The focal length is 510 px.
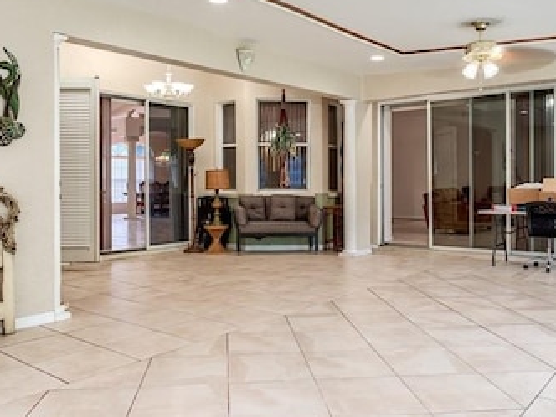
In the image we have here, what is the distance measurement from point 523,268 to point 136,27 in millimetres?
5428

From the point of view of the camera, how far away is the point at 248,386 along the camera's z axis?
2880 mm

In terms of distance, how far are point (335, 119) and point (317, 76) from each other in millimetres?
1976

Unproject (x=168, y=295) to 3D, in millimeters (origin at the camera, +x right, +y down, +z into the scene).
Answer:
(-1100, 865, 5171)

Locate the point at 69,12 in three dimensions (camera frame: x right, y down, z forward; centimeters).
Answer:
(-175, -164, 423)

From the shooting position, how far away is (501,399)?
2720 mm

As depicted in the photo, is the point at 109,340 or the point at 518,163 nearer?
the point at 109,340

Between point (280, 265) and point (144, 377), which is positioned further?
point (280, 265)

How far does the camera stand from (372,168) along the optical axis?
8.60 metres

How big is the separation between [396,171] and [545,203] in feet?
10.8

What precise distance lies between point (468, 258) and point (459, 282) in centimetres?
186

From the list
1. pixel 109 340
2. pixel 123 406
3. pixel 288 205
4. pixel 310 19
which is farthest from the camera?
pixel 288 205

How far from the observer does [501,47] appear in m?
6.02

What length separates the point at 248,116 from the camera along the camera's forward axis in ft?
28.5

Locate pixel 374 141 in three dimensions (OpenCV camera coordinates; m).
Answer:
(1.61, -1.13, 8.60)

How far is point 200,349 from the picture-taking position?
11.5ft

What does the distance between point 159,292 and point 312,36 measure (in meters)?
3.21

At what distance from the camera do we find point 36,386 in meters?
2.89

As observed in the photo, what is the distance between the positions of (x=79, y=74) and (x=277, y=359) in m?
5.85

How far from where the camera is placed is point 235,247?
8.68 m

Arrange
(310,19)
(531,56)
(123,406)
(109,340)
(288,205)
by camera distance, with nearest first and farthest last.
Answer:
(123,406)
(109,340)
(310,19)
(531,56)
(288,205)

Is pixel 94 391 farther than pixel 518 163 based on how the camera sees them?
No

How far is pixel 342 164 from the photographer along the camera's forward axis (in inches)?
321
